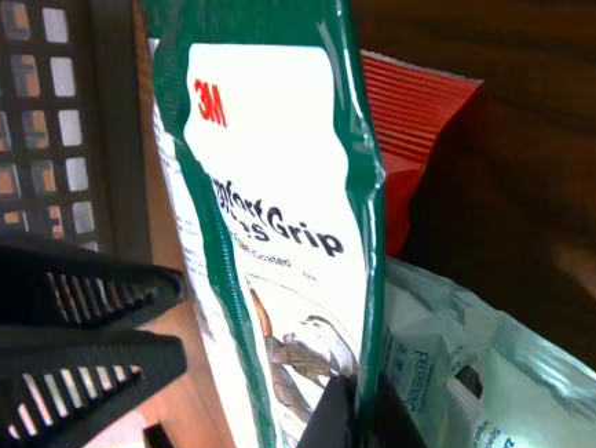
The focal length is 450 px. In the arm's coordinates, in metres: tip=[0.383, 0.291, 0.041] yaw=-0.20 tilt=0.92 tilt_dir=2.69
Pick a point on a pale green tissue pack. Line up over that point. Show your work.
Pale green tissue pack: at (555, 434)
Where the gripper would land: (435, 370)
Error right in the picture ≈ 0.029 m
Error up in the picture ≈ -0.003 m
Picture right, in the arm's axes = (cos(yaw), sin(yaw)) = (cos(-0.20), sin(-0.20)) = (0.980, -0.199)
Picture up, in the arm's axes = (-sin(yaw), cos(yaw)) = (0.199, 0.980)
Move = error right × picture right + error up × picture up = 0.029 × (0.980, -0.199) + (-0.003) × (0.199, 0.980) = (0.028, -0.009) m
New position = tip + move = (0.383, 0.291) + (0.028, -0.009) = (0.411, 0.282) m
Distance to move = √(0.028² + (-0.009)²) = 0.029 m
Lined up already (within 0.02 m)? 0.029 ≥ 0.02, so no
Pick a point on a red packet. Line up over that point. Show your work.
Red packet: at (417, 95)
Where the gripper would land: (435, 370)
Error right in the picture ≈ -0.021 m
Error up in the picture ≈ 0.067 m
Picture right, in the arm's axes = (cos(yaw), sin(yaw)) = (cos(-0.20), sin(-0.20)) = (0.980, -0.199)
Picture up, in the arm's axes = (-sin(yaw), cos(yaw)) = (0.199, 0.980)
Move = error right × picture right + error up × picture up = -0.021 × (0.980, -0.199) + 0.067 × (0.199, 0.980) = (-0.007, 0.070) m
New position = tip + move = (0.383, 0.291) + (-0.007, 0.070) = (0.376, 0.361) m
Distance to move = √((-0.007)² + 0.070²) = 0.070 m
Lined up already (within 0.02 m)? 0.070 ≥ 0.02, so no
